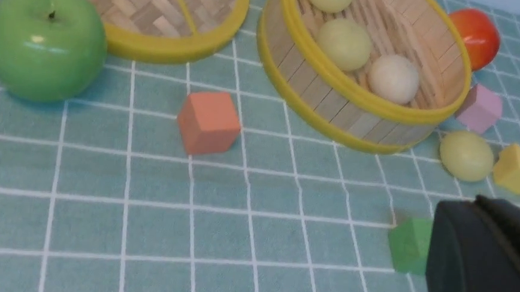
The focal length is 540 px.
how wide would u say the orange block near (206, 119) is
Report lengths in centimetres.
Approx. 4.8 cm

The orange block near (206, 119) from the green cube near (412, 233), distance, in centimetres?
Approx. 19.9 cm

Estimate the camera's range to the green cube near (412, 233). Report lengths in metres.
Approx. 0.459 m

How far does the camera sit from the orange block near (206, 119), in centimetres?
Approx. 42.4 cm

